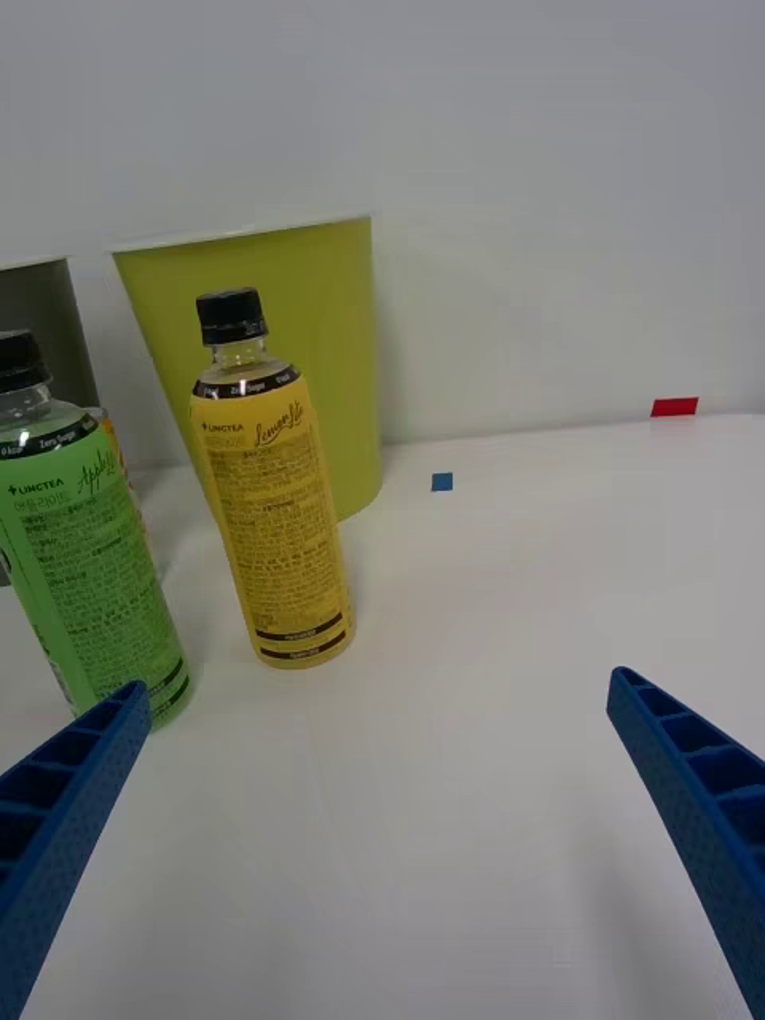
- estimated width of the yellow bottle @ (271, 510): 6.0 centimetres
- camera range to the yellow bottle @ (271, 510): 31.4 centimetres
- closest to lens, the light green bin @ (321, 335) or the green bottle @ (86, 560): The green bottle
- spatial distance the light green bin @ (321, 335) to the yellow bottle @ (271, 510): 18.3 centimetres
